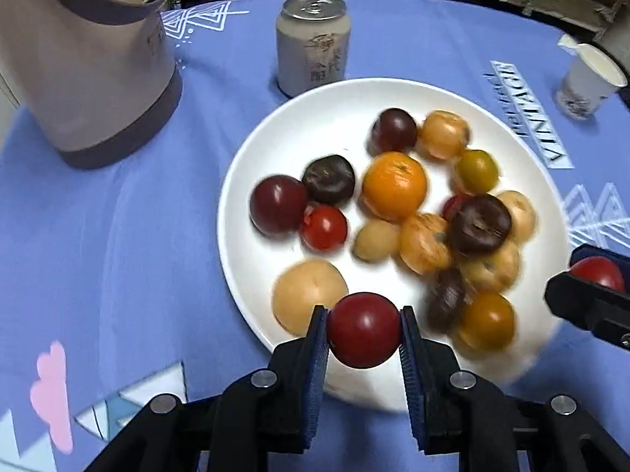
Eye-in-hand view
Prompt: Consider two claims. First: the small red tomato at (363, 333) is farther from the lens than the paper cup. Second: the paper cup is farther from the lens than the small red tomato at (363, 333). Which one is wrong, the first claim or the second claim? Answer in JSON.
Response: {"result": "the first claim"}

Prompt: Is the paper cup farther from the right or left edge of the photo? Answer in JSON.
Response: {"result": "left"}

Prompt: If the paper cup had been mistakenly moved to exactly where the orange at (394, 181) is, which way would it need to go back in the image, right or left? Answer in JSON.
Response: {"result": "right"}

Prompt: When grasped by the same hand, would the orange at (394, 181) stick out further from the fingers than the small red tomato at (363, 333)? Answer in JSON.
Response: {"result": "yes"}

Prompt: If someone wrote a minus sign in front of their answer for the length of the orange at (394, 181) minus the length of the small red tomato at (363, 333), did they err? Answer in JSON.
Response: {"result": "yes"}

